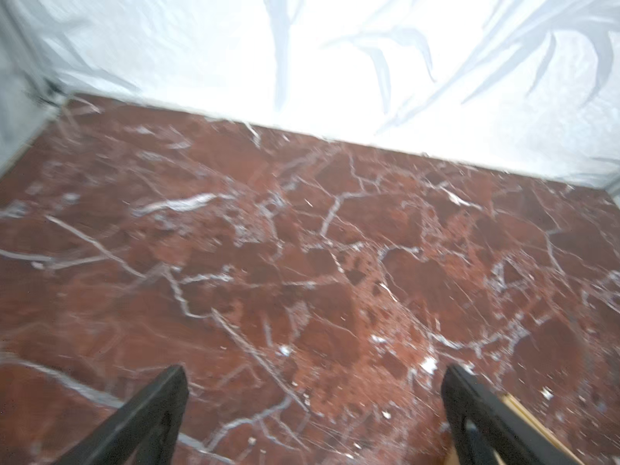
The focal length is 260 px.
How far is the surface at 295,286 from where the picture was taken?
A. 33.0 cm B. 177.8 cm C. 101.4 cm D. 57.8 cm

A

How far is the surface at 390,169 from where the picture was taken?
A. 48.4 cm B. 25.4 cm

A

How far is the surface at 411,279 from where the picture was taken?
A. 36.8 cm B. 19.8 cm C. 68.3 cm

A

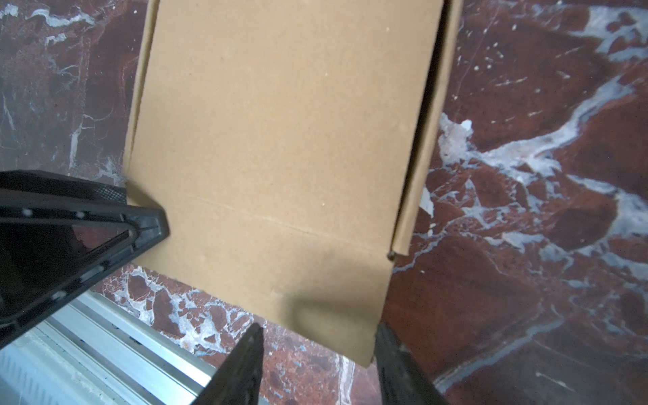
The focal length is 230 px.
How far is the surface at 133,141 from where the picture was taken?
A. 7.1 cm B. 24.4 cm C. 3.9 cm D. 13.2 cm

D

How far is the surface at 346,304 from where the picture was taken?
A. 24.7 cm B. 15.5 cm C. 39.5 cm D. 9.7 cm

D

How far is the surface at 343,134 from where the picture was taken?
A. 9.6 cm B. 15.7 cm

A

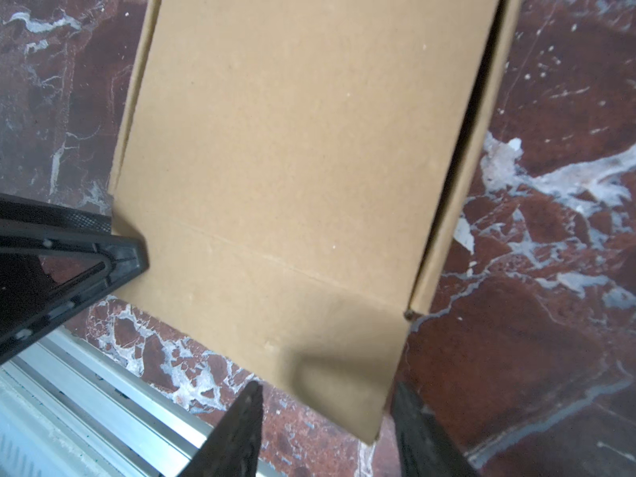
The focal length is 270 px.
How far is the surface at 607,229 from where the picture was taken?
A. 10.7 cm B. 6.8 cm C. 4.3 cm

A

How far is the surface at 432,149 from where the picture was taken?
A. 8.5 cm B. 27.4 cm C. 49.1 cm D. 15.3 cm

A

How far is the surface at 56,413 from where the picture was taken?
A. 22.3 cm B. 15.3 cm C. 32.5 cm D. 47.4 cm

A

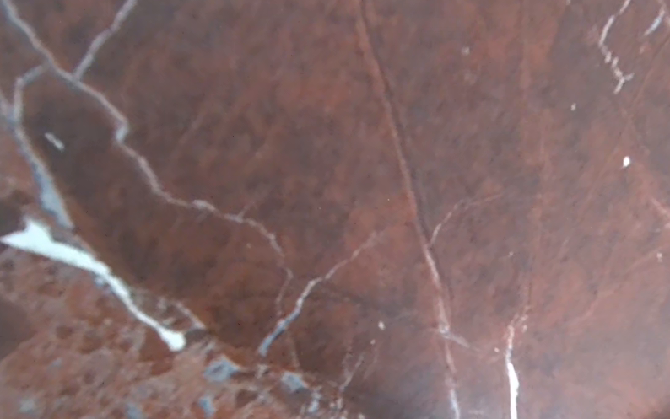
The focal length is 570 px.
How far is the surface at 488,351 from where the picture was taken?
A. 3.9 cm B. 10.1 cm C. 6.2 cm

B

How far is the surface at 274,5 from where the picture was taken?
A. 13.3 cm B. 9.3 cm

B

How far is the surface at 634,142 from where the picture was taken?
A. 4.9 cm B. 10.8 cm C. 2.2 cm

B

